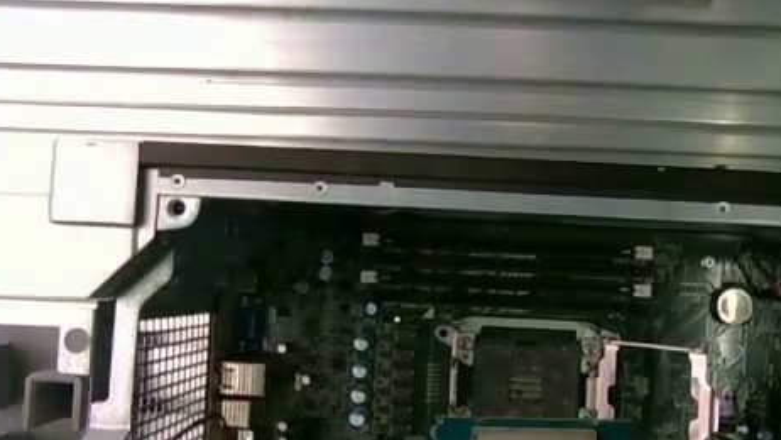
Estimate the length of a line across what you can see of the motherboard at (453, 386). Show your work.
Physical span ≈ 30.1 cm
Edges: (222, 386), (780, 386)
Apparent span = 780 - 222 = 558 px
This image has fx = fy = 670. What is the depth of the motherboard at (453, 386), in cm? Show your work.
Distance = focal length · physical span / apparent span = 670 · 30.1 / 558 = 36.1 cm
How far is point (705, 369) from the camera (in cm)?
32.8
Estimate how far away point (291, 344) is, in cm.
37.4
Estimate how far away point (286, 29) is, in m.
0.407
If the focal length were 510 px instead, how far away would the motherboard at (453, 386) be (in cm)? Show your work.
Distance = focal length · physical span / apparent span = 510 · 30.1 / 558 = 27.5 cm
